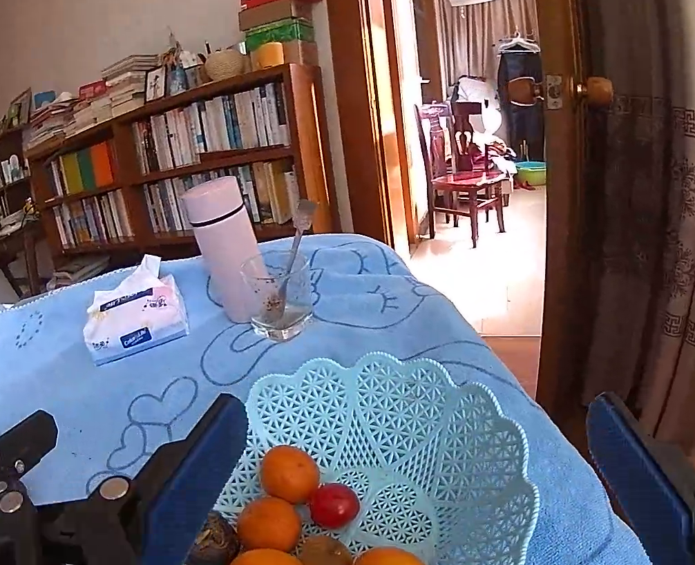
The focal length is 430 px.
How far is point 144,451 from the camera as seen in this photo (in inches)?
12.24

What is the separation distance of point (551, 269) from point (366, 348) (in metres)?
0.459

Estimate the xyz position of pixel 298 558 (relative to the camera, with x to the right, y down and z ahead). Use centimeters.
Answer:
(-3.3, 15.1, 19.8)

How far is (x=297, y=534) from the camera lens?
8.45 inches

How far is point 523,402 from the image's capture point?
0.268m

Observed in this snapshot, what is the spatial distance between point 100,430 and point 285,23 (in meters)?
1.279

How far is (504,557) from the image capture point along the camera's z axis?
153 millimetres

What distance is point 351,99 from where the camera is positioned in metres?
1.371

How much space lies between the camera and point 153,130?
1479mm

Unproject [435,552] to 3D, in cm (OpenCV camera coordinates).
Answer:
(4.4, 15.1, 20.0)

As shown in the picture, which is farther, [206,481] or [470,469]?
[470,469]

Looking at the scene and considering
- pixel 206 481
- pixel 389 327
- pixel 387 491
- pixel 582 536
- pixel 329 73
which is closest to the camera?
pixel 206 481

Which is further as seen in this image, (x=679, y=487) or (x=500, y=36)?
(x=500, y=36)

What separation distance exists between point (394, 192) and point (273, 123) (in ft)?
1.765

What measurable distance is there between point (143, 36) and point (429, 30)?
11.097 feet

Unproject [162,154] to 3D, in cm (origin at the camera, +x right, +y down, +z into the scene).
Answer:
(-73.9, -49.0, 150.6)

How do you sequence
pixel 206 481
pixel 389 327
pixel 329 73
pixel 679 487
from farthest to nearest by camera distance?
pixel 329 73
pixel 389 327
pixel 206 481
pixel 679 487

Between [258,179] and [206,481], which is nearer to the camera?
[206,481]

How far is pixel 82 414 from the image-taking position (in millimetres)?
358

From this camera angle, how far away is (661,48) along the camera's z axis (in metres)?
0.629

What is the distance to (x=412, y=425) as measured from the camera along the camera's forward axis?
10.53 inches

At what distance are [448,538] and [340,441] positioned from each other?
0.104 metres

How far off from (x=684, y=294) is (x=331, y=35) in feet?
4.313
